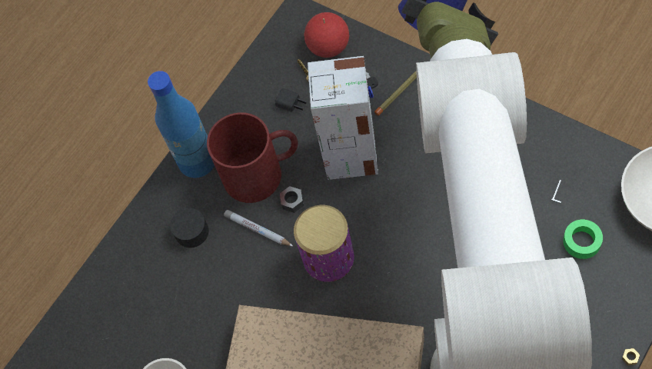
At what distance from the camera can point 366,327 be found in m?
1.336

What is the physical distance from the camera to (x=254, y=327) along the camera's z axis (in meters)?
1.353

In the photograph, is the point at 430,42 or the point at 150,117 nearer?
the point at 430,42

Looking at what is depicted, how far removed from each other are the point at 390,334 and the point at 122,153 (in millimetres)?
1445

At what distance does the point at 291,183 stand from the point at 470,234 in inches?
26.11

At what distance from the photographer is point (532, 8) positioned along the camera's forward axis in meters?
2.666

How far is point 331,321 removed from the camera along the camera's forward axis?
1345 mm

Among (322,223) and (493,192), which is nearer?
(493,192)

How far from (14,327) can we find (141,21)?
917 millimetres

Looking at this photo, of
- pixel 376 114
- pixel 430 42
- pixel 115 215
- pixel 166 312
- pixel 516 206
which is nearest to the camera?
pixel 516 206

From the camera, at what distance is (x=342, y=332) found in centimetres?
133.6

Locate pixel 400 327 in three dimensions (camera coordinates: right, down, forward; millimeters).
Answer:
(100, 192, 1330)

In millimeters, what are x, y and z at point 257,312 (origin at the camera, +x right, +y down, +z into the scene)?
(-94, 175, 1362)

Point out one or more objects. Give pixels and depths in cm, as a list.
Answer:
- nut (288, 194): 148.9 cm
- charger (288, 100): 155.3 cm
- mug (243, 147): 152.3 cm
- pencil (395, 94): 154.7 cm

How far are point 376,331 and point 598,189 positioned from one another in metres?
0.397

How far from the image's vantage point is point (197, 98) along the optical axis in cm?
265.5

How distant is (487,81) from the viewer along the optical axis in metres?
1.036

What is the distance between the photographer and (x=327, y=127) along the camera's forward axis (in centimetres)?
136.2
